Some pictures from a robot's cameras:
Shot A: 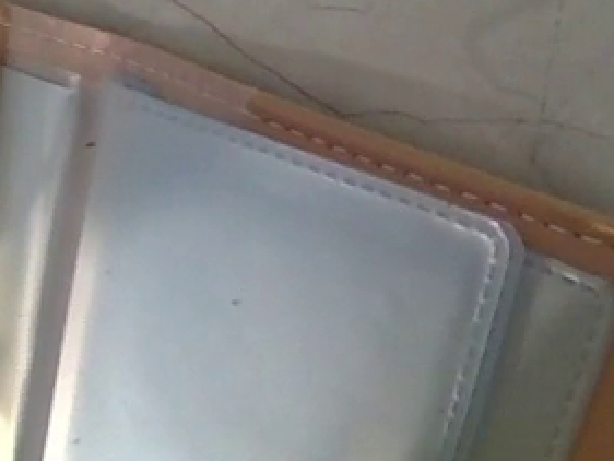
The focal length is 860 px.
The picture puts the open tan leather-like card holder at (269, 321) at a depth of 11.1 cm.
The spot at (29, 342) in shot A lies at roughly 13.4 cm from the camera.
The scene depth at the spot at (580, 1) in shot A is 8.5 cm.
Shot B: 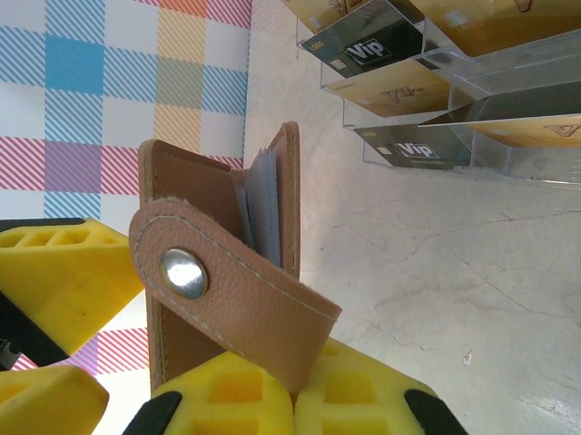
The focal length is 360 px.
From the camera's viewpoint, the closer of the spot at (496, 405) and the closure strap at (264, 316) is the closure strap at (264, 316).
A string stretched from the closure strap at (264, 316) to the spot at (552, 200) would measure 18.7 cm.
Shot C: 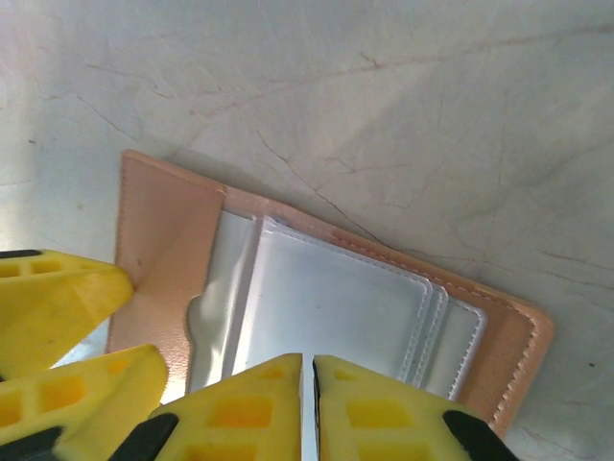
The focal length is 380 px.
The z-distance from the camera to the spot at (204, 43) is 13.9 cm.
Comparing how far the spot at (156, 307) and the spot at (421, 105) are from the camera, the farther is the spot at (156, 307).
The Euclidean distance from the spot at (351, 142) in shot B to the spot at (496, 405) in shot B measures 24.1 cm.
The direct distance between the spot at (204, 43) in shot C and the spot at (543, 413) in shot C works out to 15.6 cm.
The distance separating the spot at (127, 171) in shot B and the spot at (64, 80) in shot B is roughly 18.0 cm.
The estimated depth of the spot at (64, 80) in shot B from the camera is 60.1 cm.
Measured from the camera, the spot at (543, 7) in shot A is 8.7 cm away.
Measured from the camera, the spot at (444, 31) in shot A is 9.3 cm away.
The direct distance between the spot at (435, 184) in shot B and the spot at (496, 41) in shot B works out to 11.3 cm.
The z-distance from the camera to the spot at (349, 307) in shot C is 11.6 cm.
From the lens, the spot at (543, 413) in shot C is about 9.0 cm away.
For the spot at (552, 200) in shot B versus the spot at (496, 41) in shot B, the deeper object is the spot at (552, 200) in shot B.
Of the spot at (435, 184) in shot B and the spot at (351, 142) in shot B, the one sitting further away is the spot at (351, 142) in shot B.
